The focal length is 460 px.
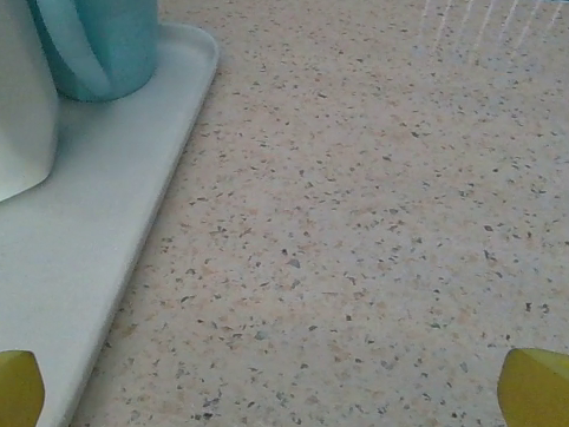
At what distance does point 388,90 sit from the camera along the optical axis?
27.6 centimetres

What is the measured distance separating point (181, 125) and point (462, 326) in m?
0.165

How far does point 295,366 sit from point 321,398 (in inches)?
0.55

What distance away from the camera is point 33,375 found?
9.0 cm

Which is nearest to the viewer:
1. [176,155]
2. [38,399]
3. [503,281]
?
[38,399]

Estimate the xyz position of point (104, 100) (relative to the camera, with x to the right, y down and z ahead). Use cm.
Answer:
(-10.0, -6.3, 25.1)

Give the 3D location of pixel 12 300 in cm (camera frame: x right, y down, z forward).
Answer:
(-10.6, 3.4, 17.5)

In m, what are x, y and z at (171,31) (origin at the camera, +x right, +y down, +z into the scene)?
(-0.072, -0.116, 0.288)

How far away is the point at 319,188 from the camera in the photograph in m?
0.223

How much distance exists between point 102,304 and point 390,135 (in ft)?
0.546

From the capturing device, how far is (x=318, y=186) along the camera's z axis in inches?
8.81

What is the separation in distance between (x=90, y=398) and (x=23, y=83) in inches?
4.73

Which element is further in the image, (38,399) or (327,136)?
(327,136)

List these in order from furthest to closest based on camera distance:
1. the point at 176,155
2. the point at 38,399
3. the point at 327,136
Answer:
1. the point at 327,136
2. the point at 176,155
3. the point at 38,399

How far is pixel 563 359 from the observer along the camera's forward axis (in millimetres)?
86

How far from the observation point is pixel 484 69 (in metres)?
0.294

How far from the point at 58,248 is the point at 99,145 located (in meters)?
0.064

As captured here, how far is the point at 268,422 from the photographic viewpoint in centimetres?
15.5

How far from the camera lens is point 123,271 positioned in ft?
0.601

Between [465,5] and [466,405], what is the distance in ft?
0.982

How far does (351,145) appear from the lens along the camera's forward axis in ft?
0.798

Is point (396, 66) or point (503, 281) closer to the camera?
point (503, 281)
